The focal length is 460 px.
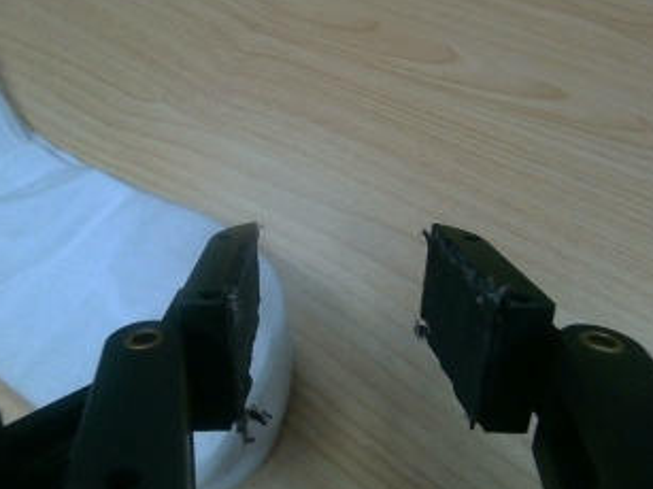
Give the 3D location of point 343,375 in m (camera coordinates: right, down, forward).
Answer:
(0.005, 0.044, 0.155)

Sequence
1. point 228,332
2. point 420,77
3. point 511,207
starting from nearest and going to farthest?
point 228,332
point 511,207
point 420,77

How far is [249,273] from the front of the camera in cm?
9.2

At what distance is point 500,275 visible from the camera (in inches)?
3.20

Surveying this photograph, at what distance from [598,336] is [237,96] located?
0.596ft

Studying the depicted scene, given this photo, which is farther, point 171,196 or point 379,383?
point 171,196

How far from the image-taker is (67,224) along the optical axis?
0.177m

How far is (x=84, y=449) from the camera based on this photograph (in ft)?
0.168

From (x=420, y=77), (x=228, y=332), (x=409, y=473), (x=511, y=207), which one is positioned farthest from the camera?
(x=420, y=77)

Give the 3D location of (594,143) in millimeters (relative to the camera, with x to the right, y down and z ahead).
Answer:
(109, -41, 195)

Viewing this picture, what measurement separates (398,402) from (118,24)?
0.234m

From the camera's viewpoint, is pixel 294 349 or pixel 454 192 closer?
pixel 294 349

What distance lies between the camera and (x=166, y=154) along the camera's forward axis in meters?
0.198

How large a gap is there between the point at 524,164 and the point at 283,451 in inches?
5.60

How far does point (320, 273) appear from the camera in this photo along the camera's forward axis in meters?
0.171

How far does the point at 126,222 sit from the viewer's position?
0.176 m

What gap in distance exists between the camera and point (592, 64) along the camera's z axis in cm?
21.5

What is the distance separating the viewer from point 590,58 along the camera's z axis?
0.216 m

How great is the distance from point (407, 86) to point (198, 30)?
112 mm

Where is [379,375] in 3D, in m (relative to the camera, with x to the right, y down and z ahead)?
(0.017, 0.043, 0.155)

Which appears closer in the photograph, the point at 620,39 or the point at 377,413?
the point at 377,413

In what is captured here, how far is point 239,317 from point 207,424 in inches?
0.75
